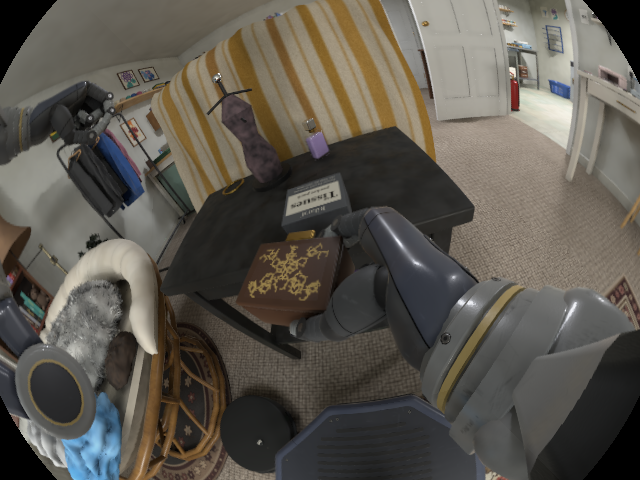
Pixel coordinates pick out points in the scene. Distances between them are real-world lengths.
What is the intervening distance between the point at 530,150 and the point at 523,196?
28.10 inches

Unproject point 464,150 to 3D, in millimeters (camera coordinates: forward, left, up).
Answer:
(1267, -1092, 676)

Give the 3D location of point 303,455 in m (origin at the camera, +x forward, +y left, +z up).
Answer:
(0.322, 0.039, -0.507)

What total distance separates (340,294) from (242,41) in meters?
0.683

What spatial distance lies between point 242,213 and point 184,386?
1.055 meters

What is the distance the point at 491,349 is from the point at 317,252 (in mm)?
149

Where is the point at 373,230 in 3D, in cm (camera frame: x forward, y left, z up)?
(11.9, -3.0, 0.5)

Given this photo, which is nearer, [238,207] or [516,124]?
[238,207]

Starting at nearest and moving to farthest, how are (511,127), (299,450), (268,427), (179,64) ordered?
(299,450) → (268,427) → (511,127) → (179,64)

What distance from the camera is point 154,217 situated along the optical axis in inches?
71.74

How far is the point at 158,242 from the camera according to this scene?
1.822 metres

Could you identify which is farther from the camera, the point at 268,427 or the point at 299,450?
the point at 268,427

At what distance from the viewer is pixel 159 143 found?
1969mm

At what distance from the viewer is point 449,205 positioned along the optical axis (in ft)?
0.769

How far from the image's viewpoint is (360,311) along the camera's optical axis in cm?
9.8

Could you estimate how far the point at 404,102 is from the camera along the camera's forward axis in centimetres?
45.5

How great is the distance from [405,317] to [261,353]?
36.35 inches

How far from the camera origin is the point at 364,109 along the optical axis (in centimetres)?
49.0

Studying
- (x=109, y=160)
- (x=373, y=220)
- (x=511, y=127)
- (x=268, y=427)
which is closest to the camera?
(x=373, y=220)

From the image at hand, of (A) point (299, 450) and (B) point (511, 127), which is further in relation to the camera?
(B) point (511, 127)

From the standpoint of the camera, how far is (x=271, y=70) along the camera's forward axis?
0.444m

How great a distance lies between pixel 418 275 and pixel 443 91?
2.323m

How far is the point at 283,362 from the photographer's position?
761mm
